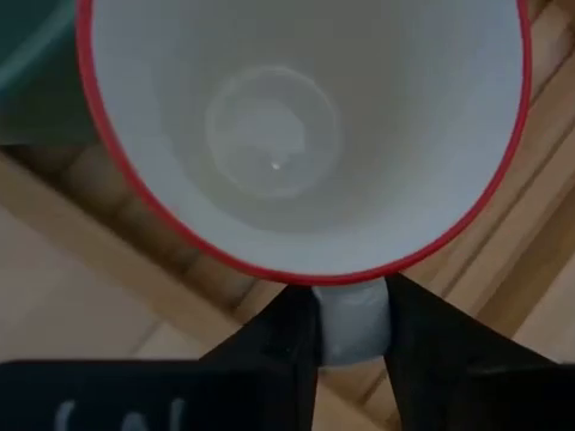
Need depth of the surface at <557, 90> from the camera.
About 19.5 centimeters.

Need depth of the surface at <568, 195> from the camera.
About 19.5 centimeters.

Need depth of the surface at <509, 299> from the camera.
About 18.5 centimeters.

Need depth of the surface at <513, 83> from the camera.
About 7.5 centimeters.

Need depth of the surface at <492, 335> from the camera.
About 6.4 centimeters.

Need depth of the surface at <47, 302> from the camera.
About 16.7 centimeters.

